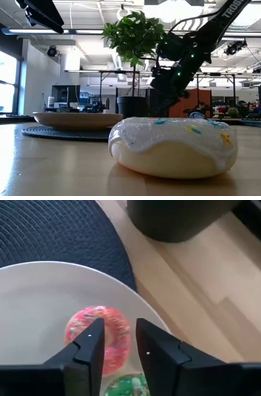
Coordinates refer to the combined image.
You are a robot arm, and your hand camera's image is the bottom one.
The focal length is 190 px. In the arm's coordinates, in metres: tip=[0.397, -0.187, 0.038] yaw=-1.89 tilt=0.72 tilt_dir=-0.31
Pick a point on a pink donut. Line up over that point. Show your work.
Pink donut: at (110, 330)
Going straight down, the gripper lands at: (120, 330)
Offset right in the image ≈ -0.007 m
Offset up in the image ≈ 0.000 m
Image right, in the arm's axes = (cos(yaw), sin(yaw)) = (cos(-1.89), sin(-1.89)) = (-0.314, -0.949)
Image up, in the arm's axes = (-sin(yaw), cos(yaw)) = (0.949, -0.314)
Move = offset right · image right + offset up · image up = -0.007 · (-0.314, -0.949) + 0.000 · (0.949, -0.314) = (0.002, 0.007) m
Target = tip + move = (0.397, -0.187) + (0.002, 0.007) = (0.399, -0.180) m
Distance to move = √(0.002² + 0.007²) = 0.007 m
Lined up to begin with (within 0.02 m)? 0.007 < 0.02, so yes
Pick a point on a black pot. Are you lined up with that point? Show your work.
Black pot: at (182, 213)
Going straight down, the gripper lands at: (120, 330)
Offset right in the image ≈ 0.044 m
Offset up in the image ≈ 0.080 m
Image right, in the arm's axes = (cos(yaw), sin(yaw)) = (cos(-1.89), sin(-1.89)) = (-0.314, -0.949)
Image up, in the arm's axes = (-sin(yaw), cos(yaw)) = (0.949, -0.314)
Move = offset right · image right + offset up · image up = 0.044 · (-0.314, -0.949) + 0.080 · (0.949, -0.314) = (0.062, -0.067) m
Target = tip + move = (0.397, -0.187) + (0.062, -0.067) = (0.459, -0.254) m
Distance to move = √(0.062² + (-0.067)²) = 0.091 m
Lined up (within 0.02 m)? 0.091 ≥ 0.02, so no
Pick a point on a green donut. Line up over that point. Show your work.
Green donut: at (125, 386)
Going straight down, the gripper lands at: (120, 330)
Offset right in the image ≈ 0.003 m
Offset up in the image ≈ -0.035 m
Image right, in the arm's axes = (cos(yaw), sin(yaw)) = (cos(-1.89), sin(-1.89)) = (-0.314, -0.949)
Image up, in the arm's axes = (-sin(yaw), cos(yaw)) = (0.949, -0.314)
Move = offset right · image right + offset up · image up = 0.003 · (-0.314, -0.949) + (-0.035) · (0.949, -0.314) = (-0.034, 0.008) m
Target = tip + move = (0.397, -0.187) + (-0.034, 0.008) = (0.363, -0.179) m
Distance to move = √((-0.034)² + 0.008²) = 0.035 m
Lined up to begin with (within 0.02 m)? 0.035 ≥ 0.02, so no
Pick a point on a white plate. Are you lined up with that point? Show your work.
White plate: at (5, 304)
Going straight down, the gripper lands at: (120, 330)
Offset right in the image ≈ -0.088 m
Offset up in the image ≈ 0.021 m
Image right, in the arm's axes = (cos(yaw), sin(yaw)) = (cos(-1.89), sin(-1.89)) = (-0.314, -0.949)
Image up, in the arm's axes = (-sin(yaw), cos(yaw)) = (0.949, -0.314)
Move = offset right · image right + offset up · image up = -0.088 · (-0.314, -0.949) + 0.021 · (0.949, -0.314) = (0.048, 0.077) m
Target = tip + move = (0.397, -0.187) + (0.048, 0.077) = (0.445, -0.110) m
Distance to move = √(0.048² + 0.077²) = 0.091 m
Lined up (within 0.02 m)? 0.091 ≥ 0.02, so no
